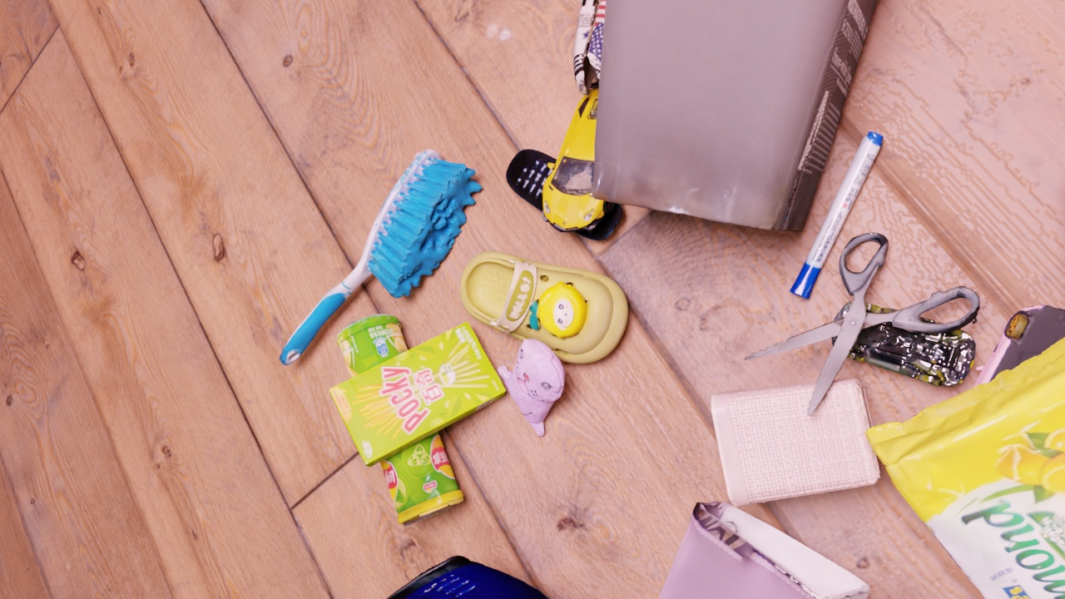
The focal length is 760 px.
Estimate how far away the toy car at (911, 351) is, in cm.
60.4
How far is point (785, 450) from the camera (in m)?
0.57
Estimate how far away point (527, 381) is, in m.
0.72
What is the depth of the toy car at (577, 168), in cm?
71.5
